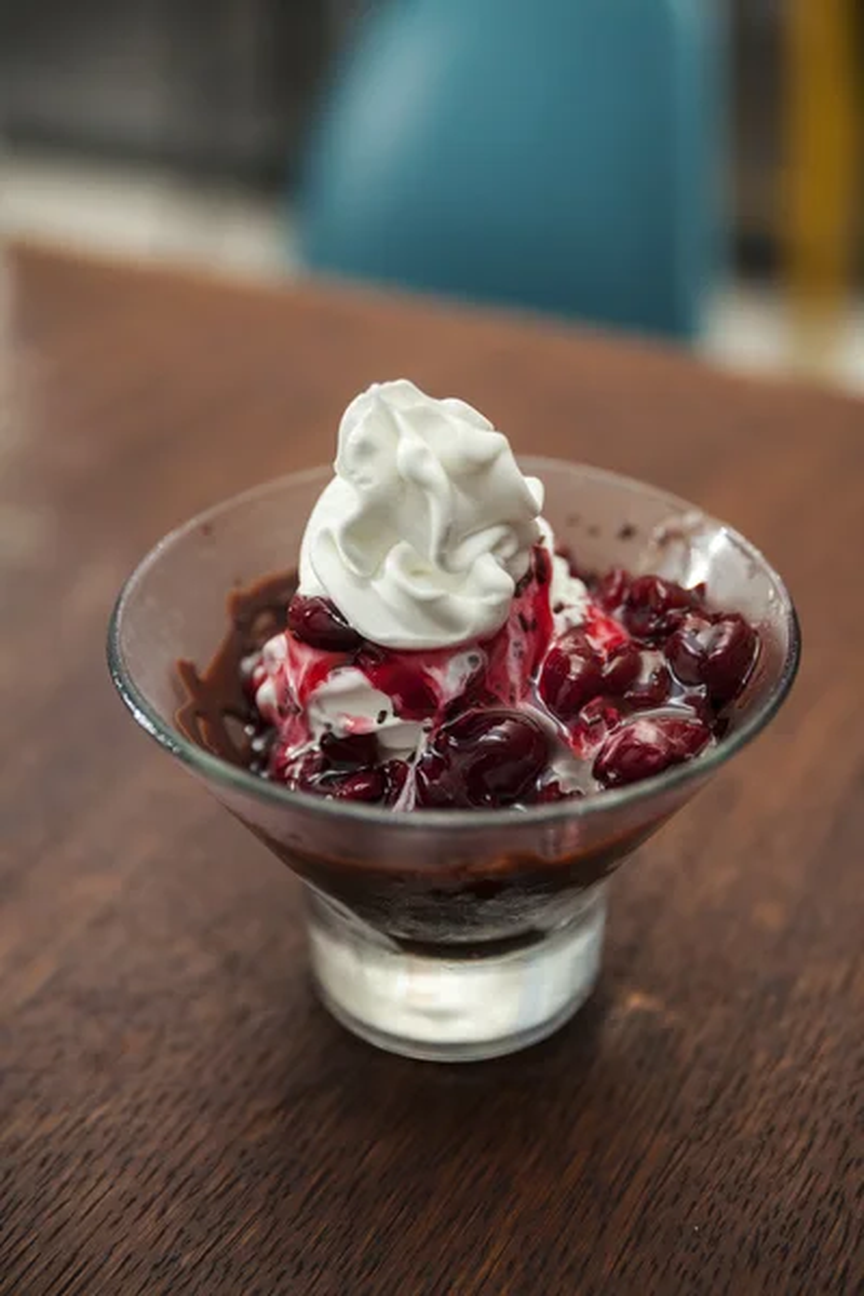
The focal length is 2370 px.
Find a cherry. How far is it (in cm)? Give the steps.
Position in the image: (482, 761)
Endpoints: (417, 785), (545, 737)
Span in pixels = √((545 - 417)² + (785 - 737)²) = 137 px
True span ≈ 2.1 cm
Depth = focal length · true span / span in pixels = 2370 · 2.1 / 137 = 36.3 cm
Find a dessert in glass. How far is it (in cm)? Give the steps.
Position in the image: (452, 705)
Endpoints: (309, 478), (595, 977)
Span in pixels = √((595 - 309)² + (977 - 478)²) = 575 px
True span ≈ 9.2 cm
Depth = focal length · true span / span in pixels = 2370 · 9.2 / 575 = 37.9 cm
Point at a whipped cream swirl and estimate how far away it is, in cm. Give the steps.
Position in the image: (420, 521)
Endpoints: (420, 392), (420, 646)
Span in pixels = 646 - 392 = 254 px
True span ≈ 4.0 cm
Depth = focal length · true span / span in pixels = 2370 · 4.0 / 254 = 37.3 cm
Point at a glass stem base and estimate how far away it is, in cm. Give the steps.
Position in the image: (454, 983)
Endpoints: (318, 986), (595, 981)
Span in pixels = √((595 - 318)² + (986 - 981)²) = 277 px
True span ≈ 4.5 cm
Depth = focal length · true span / span in pixels = 2370 · 4.5 / 277 = 38.5 cm
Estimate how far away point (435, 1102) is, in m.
0.381
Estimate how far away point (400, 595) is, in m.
0.370
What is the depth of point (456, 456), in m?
0.373
